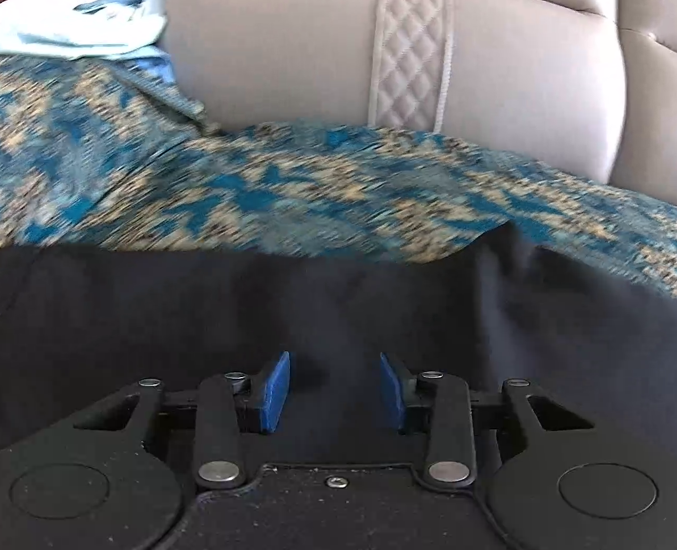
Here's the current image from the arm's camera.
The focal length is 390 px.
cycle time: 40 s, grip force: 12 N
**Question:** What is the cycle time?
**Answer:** 40 s

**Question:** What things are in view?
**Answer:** A sofa, patterned cover, dark cloth, light blue fabric and gripper

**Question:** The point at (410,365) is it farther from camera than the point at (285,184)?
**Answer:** No.

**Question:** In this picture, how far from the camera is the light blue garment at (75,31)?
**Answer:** 342 mm.

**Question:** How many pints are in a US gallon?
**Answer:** 8 pints

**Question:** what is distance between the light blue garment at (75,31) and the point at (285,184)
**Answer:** 371 mm.

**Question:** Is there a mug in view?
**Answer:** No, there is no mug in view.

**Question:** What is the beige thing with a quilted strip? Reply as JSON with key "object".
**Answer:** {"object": "sofa"}

